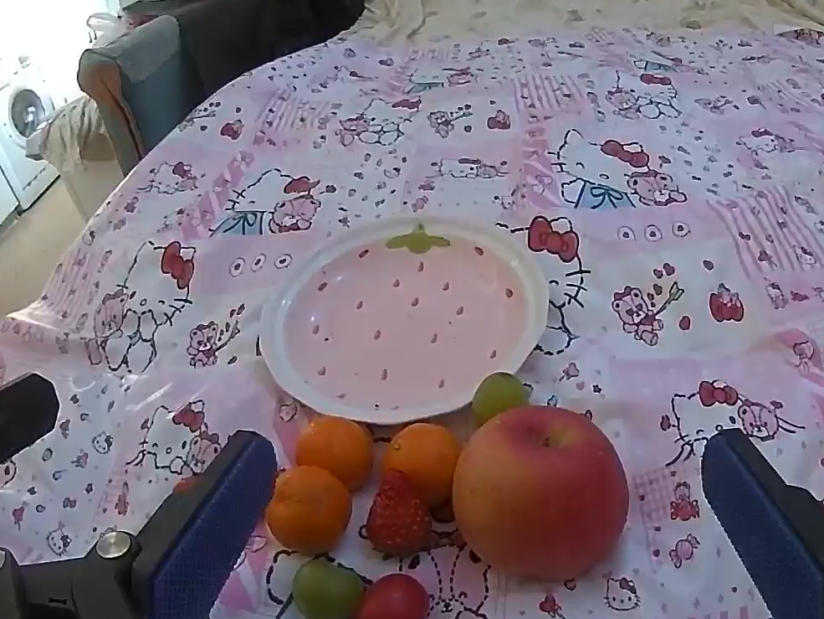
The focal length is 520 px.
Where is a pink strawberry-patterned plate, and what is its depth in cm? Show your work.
Pixel: (391, 325)
Edge pixels: (268, 363), (542, 275)
Size in pixels = sqrt((542 - 268)**2 + (363 - 275)**2) = 288 px
True size ~ 19.6 cm
Depth = focal length * true size / size in pixels = 520 * 19.6 / 288 = 35.4 cm
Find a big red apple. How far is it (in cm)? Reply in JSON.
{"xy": [540, 481], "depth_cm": 19.9}
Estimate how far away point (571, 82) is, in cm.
62.6
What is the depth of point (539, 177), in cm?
44.9
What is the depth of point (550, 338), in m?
0.34
